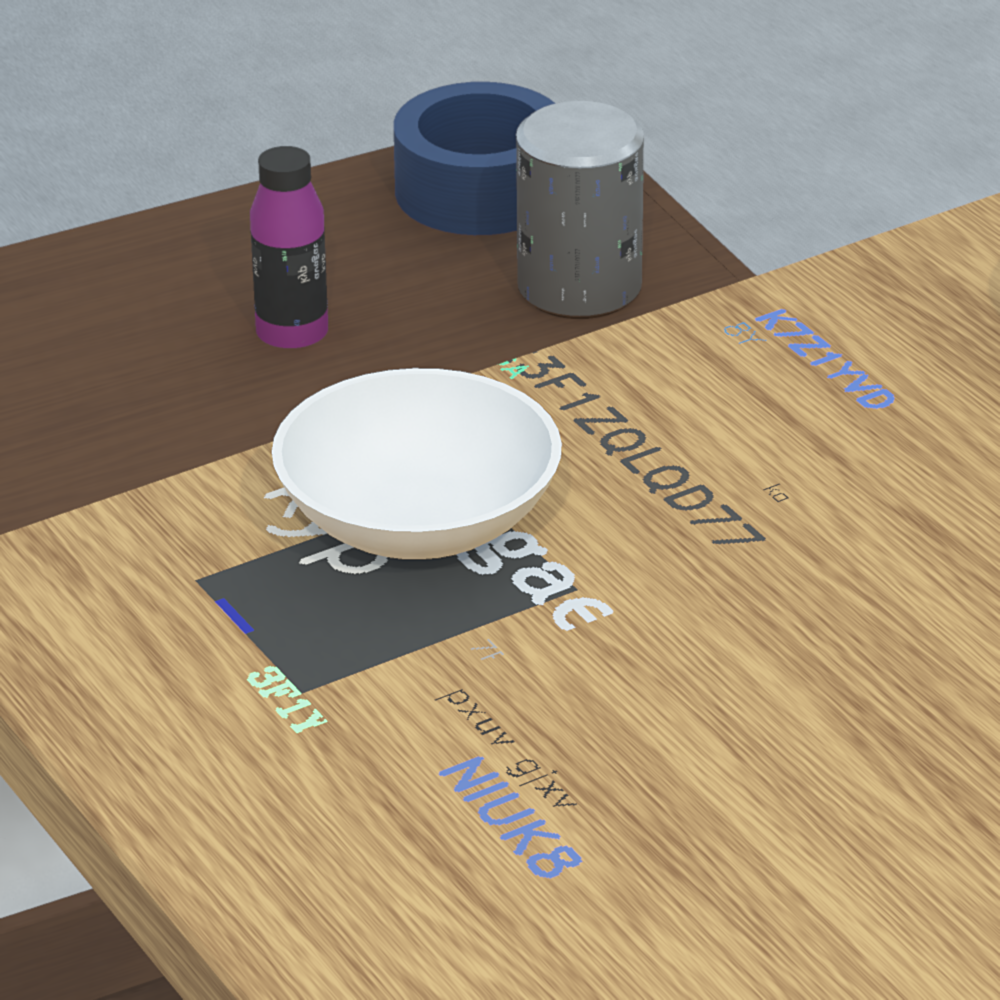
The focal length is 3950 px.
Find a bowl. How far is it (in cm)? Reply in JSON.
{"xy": [417, 460], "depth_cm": 126.7}
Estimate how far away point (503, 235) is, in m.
2.412
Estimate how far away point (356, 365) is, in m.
2.295
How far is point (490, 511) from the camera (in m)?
1.245
